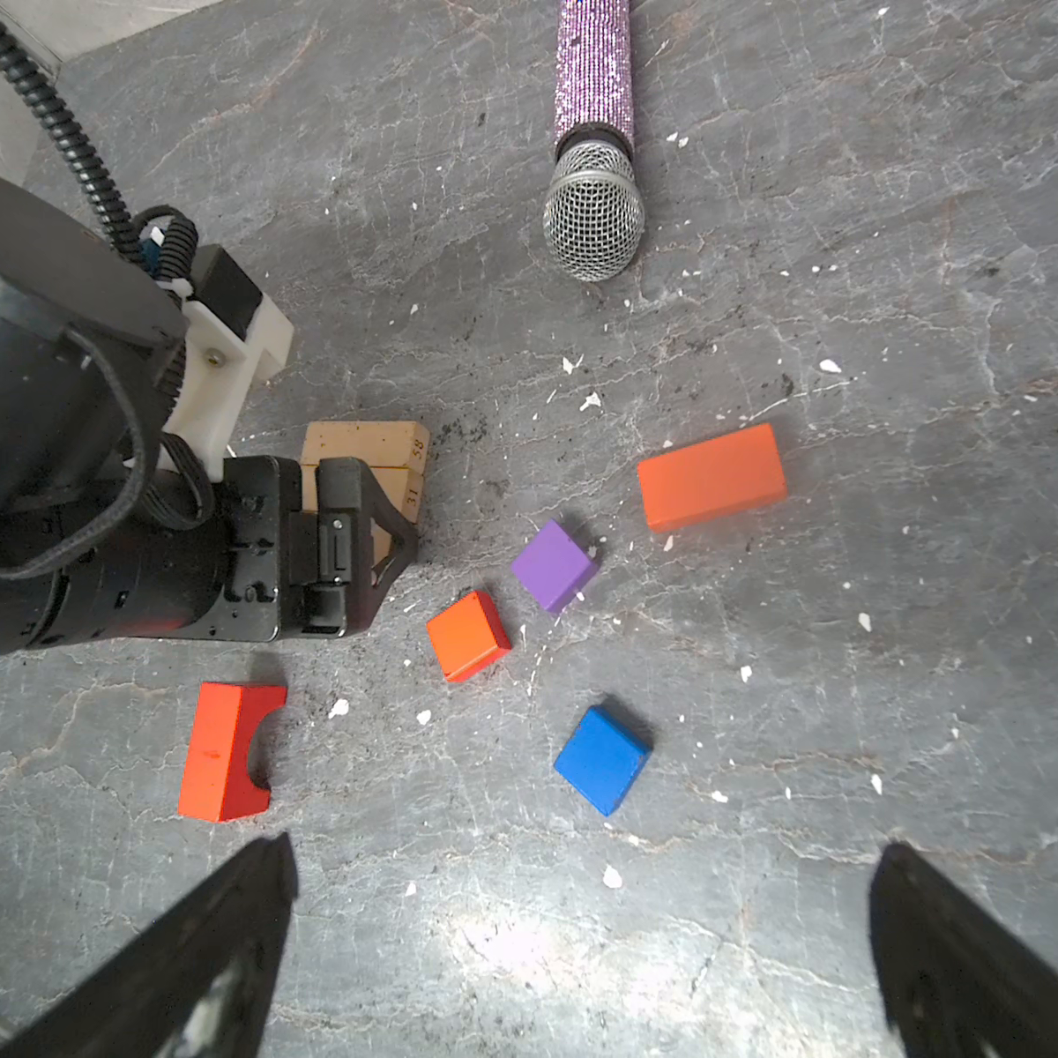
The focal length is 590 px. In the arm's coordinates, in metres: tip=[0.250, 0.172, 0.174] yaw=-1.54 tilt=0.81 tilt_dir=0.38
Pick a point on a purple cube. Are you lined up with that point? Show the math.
Purple cube: at (555, 567)
Spot straight below the gripper: (713, 770)
Error right in the image ≈ -0.064 m
Error up in the image ≈ 0.082 m
Image right, in the arm's axes = (cos(yaw), sin(yaw)) = (cos(-1.54), sin(-1.54)) = (0.031, -1.000)
Image up, in the arm's axes = (-sin(yaw), cos(yaw)) = (1.000, 0.031)
Move = error right × image right + error up × image up = -0.064 × (0.031, -1.000) + 0.082 × (1.000, 0.031) = (0.080, 0.067) m
Goal = tip + move = (0.250, 0.172) + (0.080, 0.067) = (0.330, 0.239) m
Distance to move = √(0.080² + 0.067²) = 0.104 m
Lined up (within 0.02 m)? 0.104 ≥ 0.02, so no
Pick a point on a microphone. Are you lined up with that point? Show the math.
Microphone: at (595, 211)
Spot straight below the gripper: (713, 770)
Error right in the image ≈ -0.031 m
Error up in the image ≈ 0.228 m
Image right, in the arm's axes = (cos(yaw), sin(yaw)) = (cos(-1.54), sin(-1.54)) = (0.031, -1.000)
Image up, in the arm's axes = (-sin(yaw), cos(yaw)) = (1.000, 0.031)
Move = error right × image right + error up × image up = -0.031 × (0.031, -1.000) + 0.228 × (1.000, 0.031) = (0.227, 0.038) m
Goal = tip + move = (0.250, 0.172) + (0.227, 0.038) = (0.477, 0.210) m
Distance to move = √(0.227² + 0.038²) = 0.230 m
Lined up (within 0.02 m)? 0.230 ≥ 0.02, so no
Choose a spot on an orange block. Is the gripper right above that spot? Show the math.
Orange block: at (725, 475)
Spot straight below the gripper: (713, 770)
Error right in the image ≈ 0.014 m
Error up in the image ≈ 0.113 m
Image right, in the arm's axes = (cos(yaw), sin(yaw)) = (cos(-1.54), sin(-1.54)) = (0.031, -1.000)
Image up, in the arm's axes = (-sin(yaw), cos(yaw)) = (1.000, 0.031)
Move = error right × image right + error up × image up = 0.014 × (0.031, -1.000) + 0.113 × (1.000, 0.031) = (0.113, -0.010) m
Goal = tip + move = (0.250, 0.172) + (0.113, -0.010) = (0.363, 0.162) m
Distance to move = √(0.113² + (-0.010)²) = 0.113 m
Lined up (within 0.02 m)? 0.113 ≥ 0.02, so no
